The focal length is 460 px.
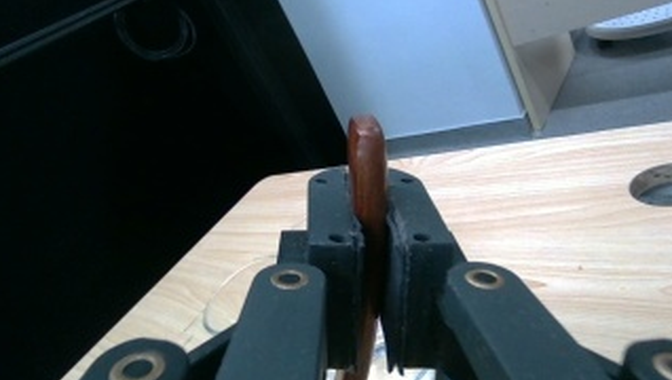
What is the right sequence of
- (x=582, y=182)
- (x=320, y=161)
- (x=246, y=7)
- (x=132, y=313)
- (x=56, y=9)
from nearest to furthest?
(x=582, y=182)
(x=132, y=313)
(x=56, y=9)
(x=246, y=7)
(x=320, y=161)

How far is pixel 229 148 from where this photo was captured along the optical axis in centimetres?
168.9

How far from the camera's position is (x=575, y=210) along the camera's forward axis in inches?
13.95

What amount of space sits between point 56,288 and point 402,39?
134.6cm

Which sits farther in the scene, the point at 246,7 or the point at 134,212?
the point at 246,7

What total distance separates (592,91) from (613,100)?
0.12 meters

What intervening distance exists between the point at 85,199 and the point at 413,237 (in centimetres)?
146.1

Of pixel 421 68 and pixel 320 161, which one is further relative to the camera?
pixel 320 161

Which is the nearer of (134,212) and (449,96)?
(134,212)

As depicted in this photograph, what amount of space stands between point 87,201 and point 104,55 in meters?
0.45

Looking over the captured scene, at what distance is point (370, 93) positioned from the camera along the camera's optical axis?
1.80 meters

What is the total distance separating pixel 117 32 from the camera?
140.8 centimetres

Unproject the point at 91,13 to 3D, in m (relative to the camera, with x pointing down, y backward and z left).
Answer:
(-0.533, -1.341, 0.737)

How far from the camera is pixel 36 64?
4.053 ft

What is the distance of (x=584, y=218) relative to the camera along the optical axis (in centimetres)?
34.3

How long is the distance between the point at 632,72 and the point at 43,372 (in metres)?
2.06

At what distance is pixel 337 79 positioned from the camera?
71.82 inches

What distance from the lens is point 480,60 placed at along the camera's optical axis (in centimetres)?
153.1

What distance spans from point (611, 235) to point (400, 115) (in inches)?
59.66

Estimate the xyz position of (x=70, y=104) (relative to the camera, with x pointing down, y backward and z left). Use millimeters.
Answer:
(-250, -1303, 774)

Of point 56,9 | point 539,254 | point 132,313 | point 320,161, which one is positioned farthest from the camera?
point 320,161

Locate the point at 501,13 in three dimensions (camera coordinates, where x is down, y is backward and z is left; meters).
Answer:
(-0.544, -1.409, -0.510)

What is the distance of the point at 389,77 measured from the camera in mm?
1715
